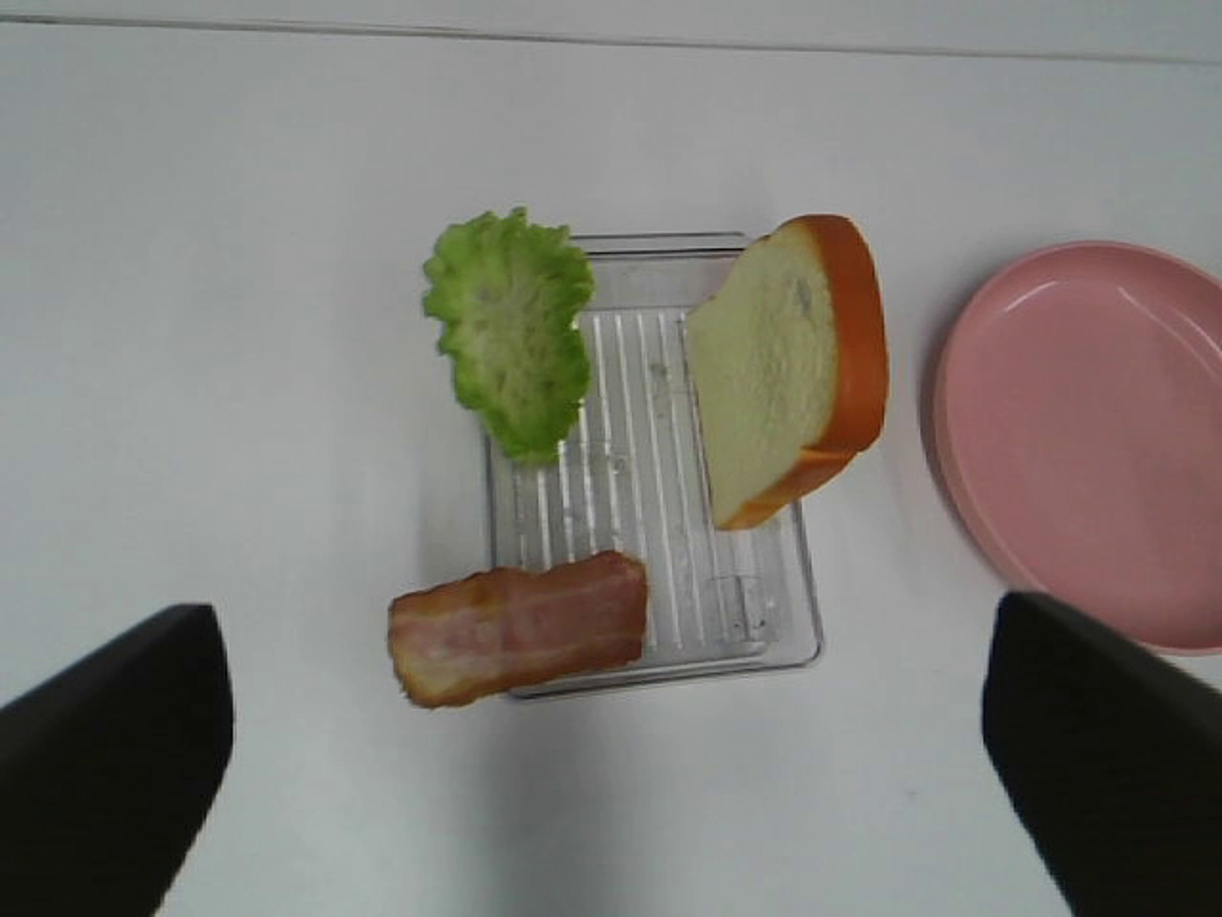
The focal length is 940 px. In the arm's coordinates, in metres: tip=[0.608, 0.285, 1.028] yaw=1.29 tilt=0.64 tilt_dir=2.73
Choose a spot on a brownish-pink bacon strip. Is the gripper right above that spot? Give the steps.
Brownish-pink bacon strip: at (503, 629)
Spot straight below the gripper: (526, 675)
Offset right in the picture ≈ -0.010 m
Offset up in the picture ≈ 0.017 m
Picture right, in the arm's axes = (cos(yaw), sin(yaw)) = (cos(1.29), sin(1.29)) = (0.277, 0.961)
Picture up, in the arm's axes = (-sin(yaw), cos(yaw)) = (-0.961, 0.277)
Move = offset right × picture right + offset up × picture up = -0.010 × (0.277, 0.961) + 0.017 × (-0.961, 0.277) = (-0.019, -0.005) m
Goal = tip + move = (0.608, 0.285) + (-0.019, -0.005) = (0.589, 0.280) m
Length of the move = √((-0.019)² + (-0.005)²) = 0.01965 m
Lined up (within 0.02 m)? 0.01965 < 0.02, so yes
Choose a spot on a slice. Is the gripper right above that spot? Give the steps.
Slice: at (787, 348)
Spot straight below the gripper: (526, 675)
Offset right in the picture ≈ 0.094 m
Offset up in the picture ≈ 0.121 m
Picture right, in the arm's axes = (cos(yaw), sin(yaw)) = (cos(1.29), sin(1.29)) = (0.277, 0.961)
Picture up, in the arm's axes = (-sin(yaw), cos(yaw)) = (-0.961, 0.277)
Move = offset right × picture right + offset up × picture up = 0.094 × (0.277, 0.961) + 0.121 × (-0.961, 0.277) = (-0.090, 0.124) m
Goal = tip + move = (0.608, 0.285) + (-0.090, 0.124) = (0.518, 0.409) m
Length of the move = √((-0.090)² + 0.124²) = 0.153 m
Lined up (within 0.02 m)? 0.153 ≥ 0.02, so no
